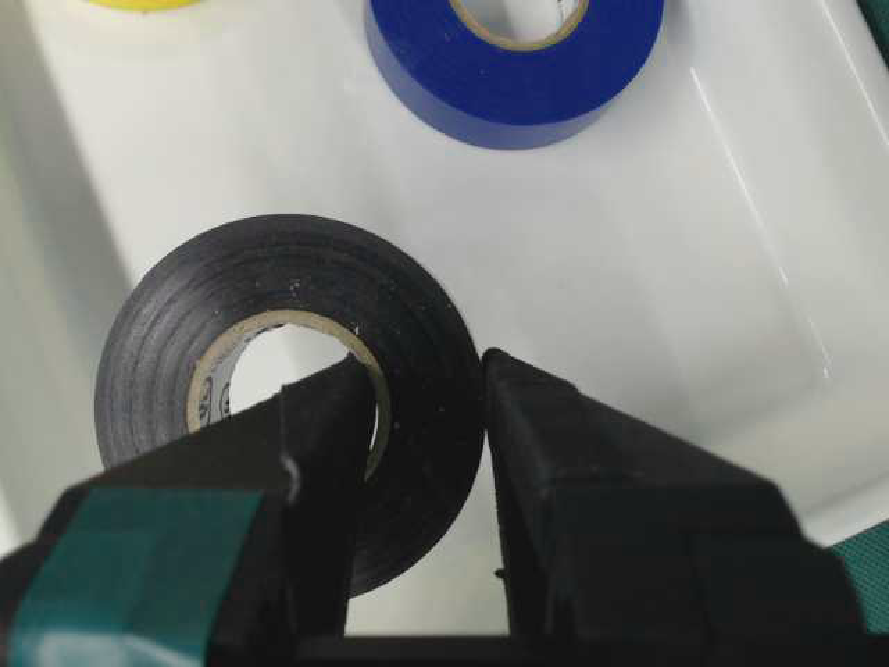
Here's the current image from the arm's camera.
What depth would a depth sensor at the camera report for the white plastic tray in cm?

23.8

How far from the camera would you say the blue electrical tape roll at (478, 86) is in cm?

22.0

